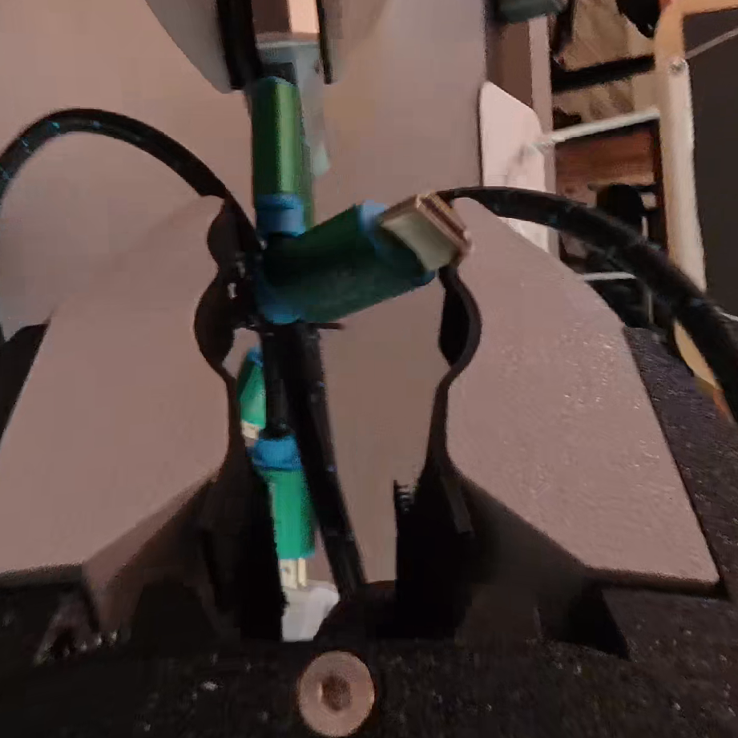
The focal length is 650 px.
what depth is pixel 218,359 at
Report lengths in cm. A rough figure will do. 10 cm
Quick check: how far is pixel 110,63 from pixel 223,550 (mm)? 246 mm
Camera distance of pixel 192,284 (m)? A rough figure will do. 0.10 m
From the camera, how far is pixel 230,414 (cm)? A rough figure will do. 8 cm
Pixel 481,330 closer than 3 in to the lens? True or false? False
